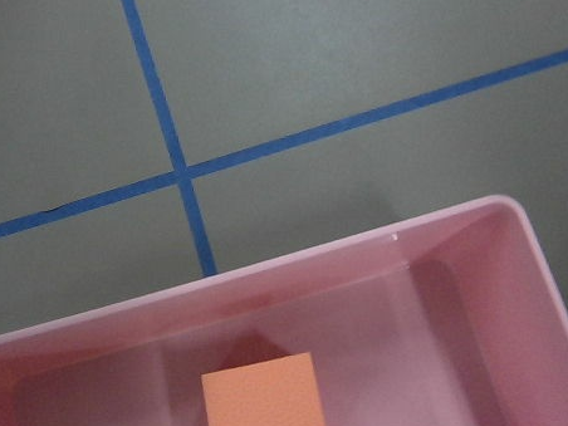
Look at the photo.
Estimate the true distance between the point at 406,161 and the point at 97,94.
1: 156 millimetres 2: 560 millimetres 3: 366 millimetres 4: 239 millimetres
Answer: 4
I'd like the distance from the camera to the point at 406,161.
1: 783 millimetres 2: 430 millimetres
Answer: 2
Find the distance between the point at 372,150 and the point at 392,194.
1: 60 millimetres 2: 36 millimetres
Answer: 2
